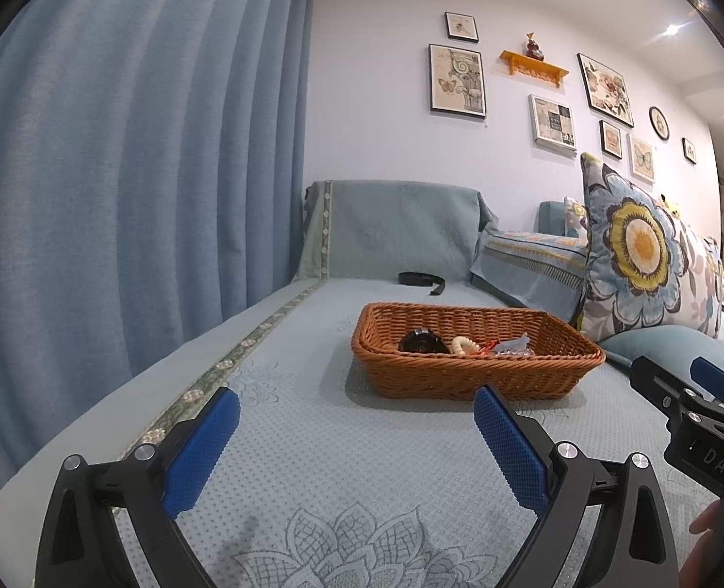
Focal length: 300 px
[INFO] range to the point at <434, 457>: 8 in
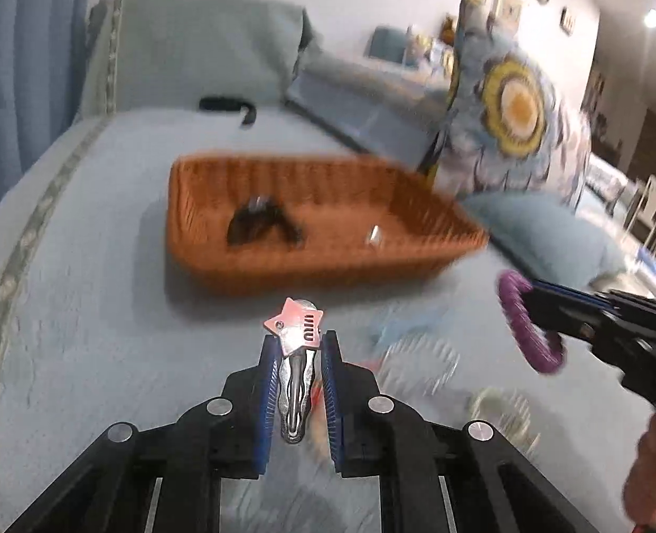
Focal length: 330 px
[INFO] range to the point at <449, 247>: 10 in
